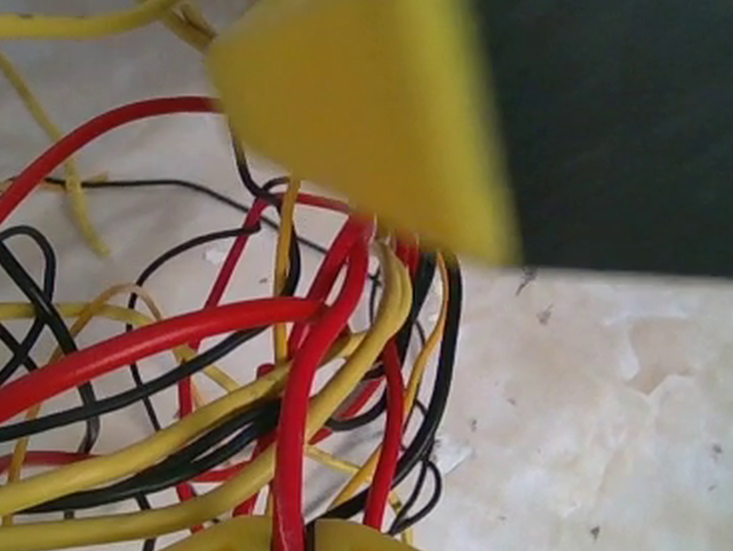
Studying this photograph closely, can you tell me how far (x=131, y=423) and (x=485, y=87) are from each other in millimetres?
175

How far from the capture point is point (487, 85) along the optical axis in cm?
6.6

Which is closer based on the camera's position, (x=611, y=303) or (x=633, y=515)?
(x=633, y=515)

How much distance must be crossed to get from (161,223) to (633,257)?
7.16 inches

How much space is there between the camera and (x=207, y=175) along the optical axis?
252 millimetres

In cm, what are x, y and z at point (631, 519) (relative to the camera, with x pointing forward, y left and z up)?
(28.2, -9.1, -8.5)

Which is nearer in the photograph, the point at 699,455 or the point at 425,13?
the point at 425,13

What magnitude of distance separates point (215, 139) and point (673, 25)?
209 millimetres

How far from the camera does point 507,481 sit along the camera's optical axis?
26.4 centimetres

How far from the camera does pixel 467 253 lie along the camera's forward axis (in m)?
0.08

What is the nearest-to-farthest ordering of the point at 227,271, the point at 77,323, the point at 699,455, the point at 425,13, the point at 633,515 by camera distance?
the point at 425,13 → the point at 77,323 → the point at 227,271 → the point at 633,515 → the point at 699,455

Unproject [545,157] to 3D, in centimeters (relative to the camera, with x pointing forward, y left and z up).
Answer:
(7.2, -1.6, 1.0)

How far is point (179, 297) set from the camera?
9.18 inches

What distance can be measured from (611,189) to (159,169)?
0.634ft

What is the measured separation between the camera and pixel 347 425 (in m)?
0.24

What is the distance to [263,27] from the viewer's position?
8.0 cm

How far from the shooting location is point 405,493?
0.24 metres

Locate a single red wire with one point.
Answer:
(297, 391)
